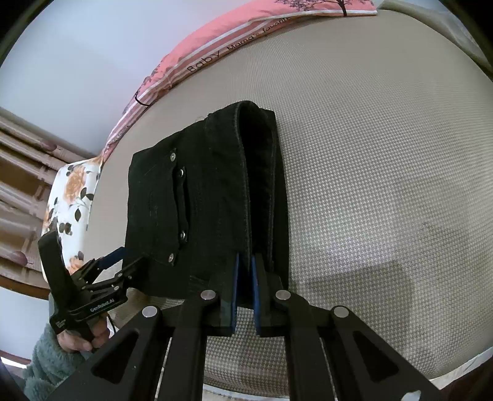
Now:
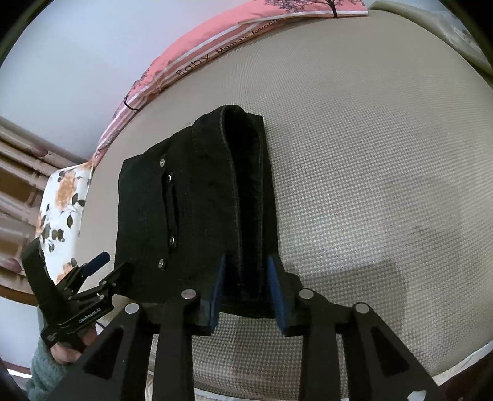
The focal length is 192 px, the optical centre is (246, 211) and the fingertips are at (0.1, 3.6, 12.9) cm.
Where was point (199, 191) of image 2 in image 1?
[209, 188]
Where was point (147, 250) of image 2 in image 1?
[158, 245]
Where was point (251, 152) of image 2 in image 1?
[264, 147]
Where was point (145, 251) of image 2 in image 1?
[156, 246]
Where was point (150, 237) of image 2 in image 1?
[161, 232]
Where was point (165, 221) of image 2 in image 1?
[176, 217]
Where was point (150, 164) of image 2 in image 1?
[161, 157]
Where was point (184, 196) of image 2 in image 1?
[196, 193]
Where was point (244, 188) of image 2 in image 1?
[256, 185]
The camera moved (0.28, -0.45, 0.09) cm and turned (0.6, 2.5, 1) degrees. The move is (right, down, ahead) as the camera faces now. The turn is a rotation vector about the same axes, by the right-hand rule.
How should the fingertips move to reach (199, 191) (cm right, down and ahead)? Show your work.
In image 1: (209, 188)
Lens distortion: small
With the camera's turn undone = (209, 188) rotated by (-0.6, -2.5, -1) degrees = (200, 191)
Parallax in x = 200 - 199 = 1 px, too small to triangulate
Estimated depth ~ 15.4 cm
Right of the camera = (x - centre x) * depth / focal length = (199 - 246) * 15.4 / 192 = -3.8 cm
Down from the camera = (y - centre y) * depth / focal length = (191 - 211) * 15.4 / 192 = -1.6 cm
From the fingertips = (right, down, depth) - fingertips = (-3.8, -1.6, 15.4) - (0.1, 3.6, 12.9) = (-3.9, -5.2, 2.5) cm
Between the fingers? no
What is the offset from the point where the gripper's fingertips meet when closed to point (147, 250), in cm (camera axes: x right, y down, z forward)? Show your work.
In image 1: (158, 245)
Lens distortion: too large to triangulate
Estimated depth ~ 19.4 cm
Right of the camera ~ -11.2 cm
Down from the camera ~ 4.5 cm
From the fingertips = (right, down, depth) - fingertips = (-11.2, 4.5, 19.4) - (0.1, 3.6, 12.9) = (-11.3, 0.9, 6.5) cm
Between the fingers? no
